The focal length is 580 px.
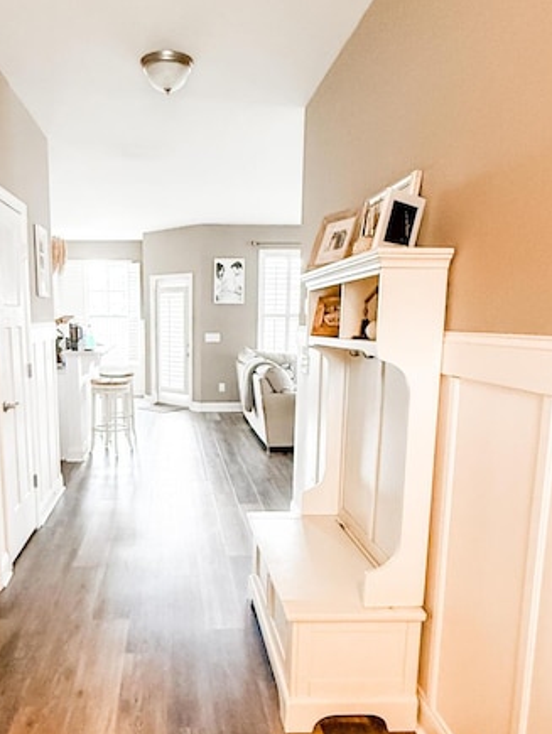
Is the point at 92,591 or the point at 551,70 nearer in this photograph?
the point at 551,70

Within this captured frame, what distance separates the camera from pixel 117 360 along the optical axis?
9.82 m

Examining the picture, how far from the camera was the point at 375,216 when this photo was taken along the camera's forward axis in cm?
212

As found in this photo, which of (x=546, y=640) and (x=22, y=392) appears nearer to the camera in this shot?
(x=546, y=640)

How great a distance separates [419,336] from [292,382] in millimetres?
4587

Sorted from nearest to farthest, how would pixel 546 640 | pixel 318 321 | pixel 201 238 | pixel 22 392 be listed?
pixel 546 640, pixel 318 321, pixel 22 392, pixel 201 238

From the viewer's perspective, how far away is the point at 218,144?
456 centimetres

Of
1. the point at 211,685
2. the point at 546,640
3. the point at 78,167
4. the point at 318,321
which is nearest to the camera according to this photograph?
the point at 546,640

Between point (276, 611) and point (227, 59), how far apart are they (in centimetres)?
261

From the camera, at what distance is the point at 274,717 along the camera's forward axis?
1.92 meters

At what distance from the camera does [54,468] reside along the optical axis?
422cm

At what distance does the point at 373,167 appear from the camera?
252cm

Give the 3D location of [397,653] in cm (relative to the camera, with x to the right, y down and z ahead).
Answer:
(38, 94, 190)

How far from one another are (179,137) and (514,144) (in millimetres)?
3282

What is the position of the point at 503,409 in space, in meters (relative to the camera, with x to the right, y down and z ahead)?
(0.54, 0.11, 1.53)

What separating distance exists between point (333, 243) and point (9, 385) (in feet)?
6.11

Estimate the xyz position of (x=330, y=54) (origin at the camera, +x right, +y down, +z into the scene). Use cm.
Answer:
(23, -150, 306)

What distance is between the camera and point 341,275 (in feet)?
7.16

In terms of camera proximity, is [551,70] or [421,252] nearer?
[551,70]

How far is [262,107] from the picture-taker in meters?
3.79

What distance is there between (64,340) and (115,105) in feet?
8.35

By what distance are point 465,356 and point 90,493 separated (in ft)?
11.4

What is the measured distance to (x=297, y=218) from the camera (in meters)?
8.47
